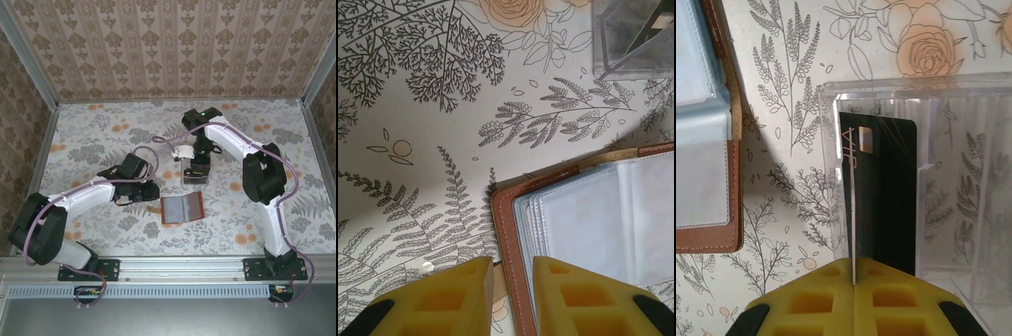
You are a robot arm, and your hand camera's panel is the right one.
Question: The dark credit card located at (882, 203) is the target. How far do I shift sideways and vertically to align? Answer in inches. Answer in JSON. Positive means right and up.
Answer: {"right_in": 0.5, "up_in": 0.4}

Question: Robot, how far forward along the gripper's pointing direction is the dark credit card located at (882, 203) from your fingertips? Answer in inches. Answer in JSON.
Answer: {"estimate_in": 1.1}

